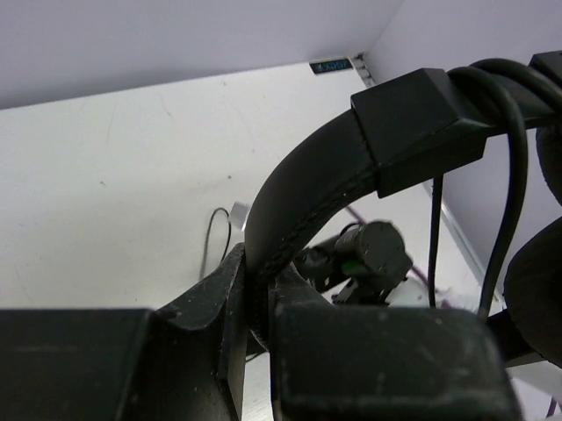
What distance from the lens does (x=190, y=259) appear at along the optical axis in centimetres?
55.4

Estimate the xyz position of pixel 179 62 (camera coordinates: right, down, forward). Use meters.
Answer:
(-0.171, -0.272, 0.617)

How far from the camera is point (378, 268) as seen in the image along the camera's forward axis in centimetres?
34.4

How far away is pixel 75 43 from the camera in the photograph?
1.652 feet

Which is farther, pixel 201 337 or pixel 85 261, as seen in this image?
pixel 85 261

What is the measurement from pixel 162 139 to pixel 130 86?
0.392ft

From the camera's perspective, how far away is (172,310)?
0.265 ft

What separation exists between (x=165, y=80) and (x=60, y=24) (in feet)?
0.64

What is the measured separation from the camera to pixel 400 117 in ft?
0.27

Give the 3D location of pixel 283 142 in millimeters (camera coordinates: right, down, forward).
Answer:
(17, -141, 685)

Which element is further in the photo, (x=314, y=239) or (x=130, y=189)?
(x=314, y=239)

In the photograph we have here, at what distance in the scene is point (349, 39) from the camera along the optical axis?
2.438 feet

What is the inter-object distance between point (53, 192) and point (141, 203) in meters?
0.13

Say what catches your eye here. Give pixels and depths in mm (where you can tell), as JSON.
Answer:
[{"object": "thin black cord", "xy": [505, 219]}, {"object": "curved headband", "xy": [307, 184], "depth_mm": 94}]

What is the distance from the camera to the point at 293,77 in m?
0.75

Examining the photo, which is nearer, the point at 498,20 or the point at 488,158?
the point at 498,20

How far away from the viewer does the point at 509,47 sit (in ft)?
1.89

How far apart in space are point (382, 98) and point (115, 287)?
1.690 ft
